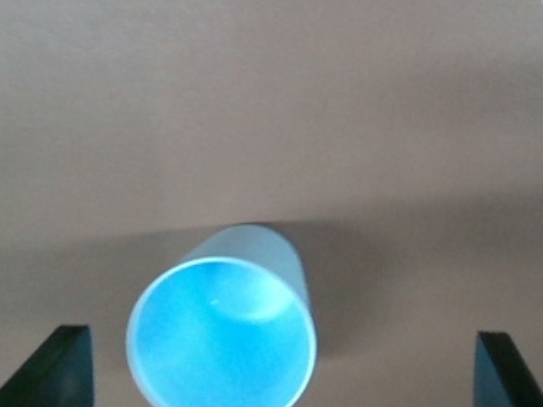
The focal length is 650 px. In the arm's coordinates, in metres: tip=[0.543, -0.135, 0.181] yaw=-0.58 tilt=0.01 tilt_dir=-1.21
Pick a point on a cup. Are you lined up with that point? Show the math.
Cup: pixel (222, 332)
Going straight down, the gripper lands at: (302, 205)
Error right in the picture ≈ -0.043 m
Error up in the picture ≈ -0.063 m
Picture right, in the arm's axes = (cos(yaw), sin(yaw)) = (cos(-0.58), sin(-0.58)) = (0.836, -0.548)
Picture up, in the arm's axes = (-sin(yaw), cos(yaw)) = (0.548, 0.836)
Move = error right · picture right + error up · picture up = -0.043 · (0.836, -0.548) + (-0.063) · (0.548, 0.836) = (-0.070, -0.029) m
Goal = tip + move = (0.543, -0.135) + (-0.070, -0.029) = (0.473, -0.164) m
Length of the move = √((-0.070)² + (-0.029)²) = 0.076 m
Lined up (within 0.02 m)? 0.076 ≥ 0.02, so no
